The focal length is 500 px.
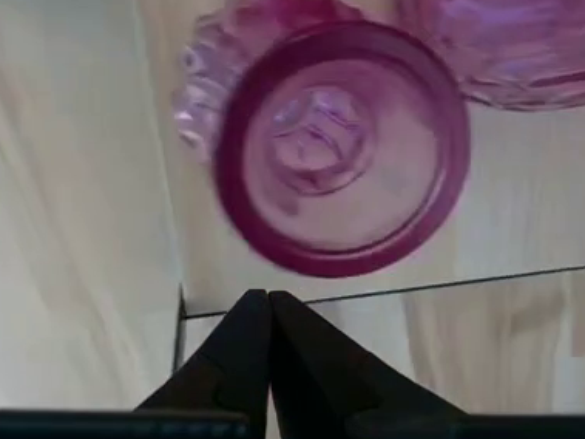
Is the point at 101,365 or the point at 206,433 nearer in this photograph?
the point at 206,433

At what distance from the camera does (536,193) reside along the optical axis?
20.7cm

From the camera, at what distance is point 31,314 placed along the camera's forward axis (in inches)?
9.47

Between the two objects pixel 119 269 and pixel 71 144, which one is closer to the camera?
pixel 71 144

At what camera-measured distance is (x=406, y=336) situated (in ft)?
0.911

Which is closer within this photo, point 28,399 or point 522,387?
point 28,399

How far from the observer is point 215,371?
6.7 centimetres

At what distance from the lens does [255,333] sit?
81 millimetres

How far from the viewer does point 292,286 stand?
206 millimetres

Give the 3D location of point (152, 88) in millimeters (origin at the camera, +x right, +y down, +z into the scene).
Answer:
(-50, -46, 172)

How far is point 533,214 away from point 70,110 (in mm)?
198

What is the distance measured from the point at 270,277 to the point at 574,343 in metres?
0.192

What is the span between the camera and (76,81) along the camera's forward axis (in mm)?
207

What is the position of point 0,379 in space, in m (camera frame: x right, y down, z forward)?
(-0.158, 0.087, 0.251)

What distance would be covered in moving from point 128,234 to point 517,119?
172mm

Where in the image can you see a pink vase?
(324,152)

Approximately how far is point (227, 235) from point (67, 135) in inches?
3.55

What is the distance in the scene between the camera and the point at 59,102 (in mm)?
209
